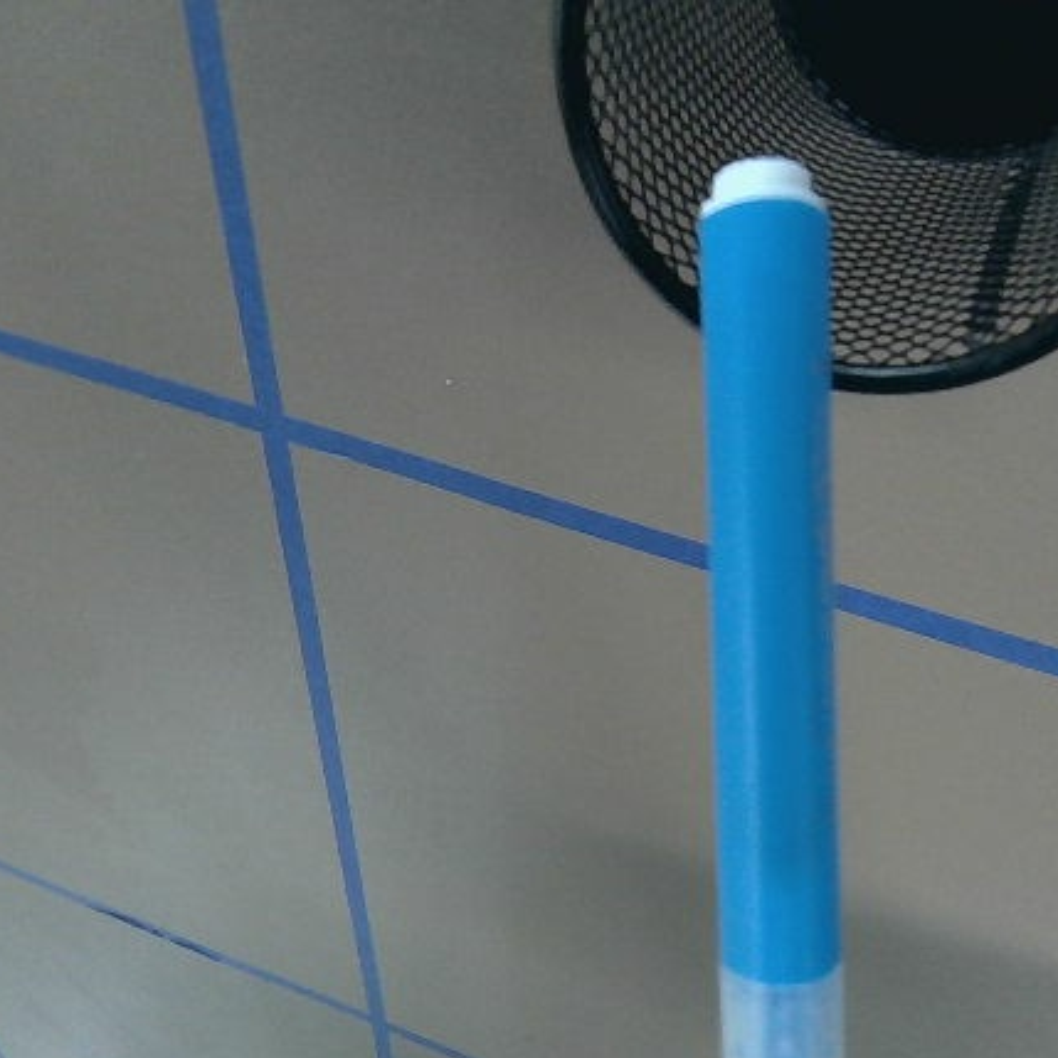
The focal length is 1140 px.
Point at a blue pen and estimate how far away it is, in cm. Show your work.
Location: (763, 220)
Opposite edges: (713, 672), (831, 669)
Apparent size = √((831 − 713)² + (672 − 669)²) = 118 px
True size ≈ 1.3 cm
Distance from the camera = focal length × true size / apparent size = 1140 × 1.3 / 118 = 12.6 cm
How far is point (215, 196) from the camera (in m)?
0.325
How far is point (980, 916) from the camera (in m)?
0.406
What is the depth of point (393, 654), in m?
0.428
